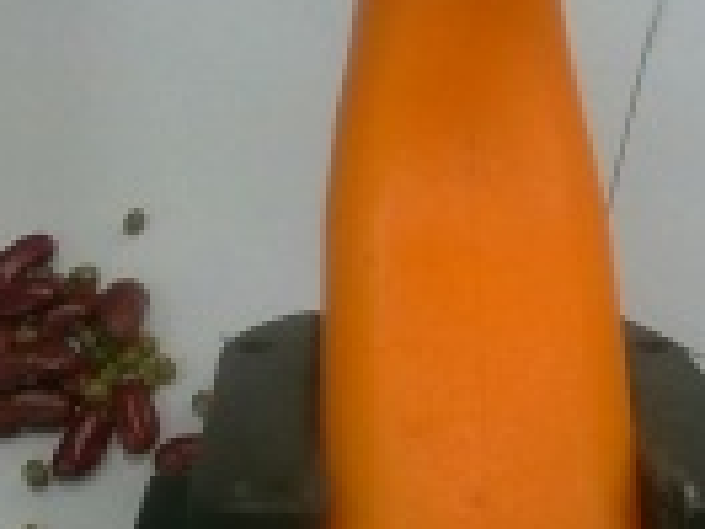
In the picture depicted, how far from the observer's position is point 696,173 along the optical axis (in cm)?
24.1

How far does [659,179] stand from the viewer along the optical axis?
0.789ft

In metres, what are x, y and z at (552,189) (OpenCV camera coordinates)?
(0.017, -0.006, 0.097)

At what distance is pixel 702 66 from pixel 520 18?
0.541 ft

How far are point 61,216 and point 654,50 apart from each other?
133 millimetres

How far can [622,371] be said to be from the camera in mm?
90

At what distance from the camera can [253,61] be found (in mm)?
262

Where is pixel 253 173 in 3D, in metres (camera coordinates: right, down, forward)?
(-0.021, -0.019, 0.244)

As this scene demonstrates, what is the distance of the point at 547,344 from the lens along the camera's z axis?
88mm

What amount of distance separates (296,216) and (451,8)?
13.4 centimetres

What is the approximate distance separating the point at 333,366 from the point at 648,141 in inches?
6.73

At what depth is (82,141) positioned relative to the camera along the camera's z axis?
0.821ft

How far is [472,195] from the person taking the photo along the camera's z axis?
9.6 cm

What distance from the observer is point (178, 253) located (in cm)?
23.2

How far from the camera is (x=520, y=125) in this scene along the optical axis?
0.332 feet

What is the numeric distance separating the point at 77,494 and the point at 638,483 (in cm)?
14.1

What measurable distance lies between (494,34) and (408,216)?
0.02 m

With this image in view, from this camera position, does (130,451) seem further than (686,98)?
No

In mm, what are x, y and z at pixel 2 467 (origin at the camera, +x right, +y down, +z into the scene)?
(-63, 37, 206)
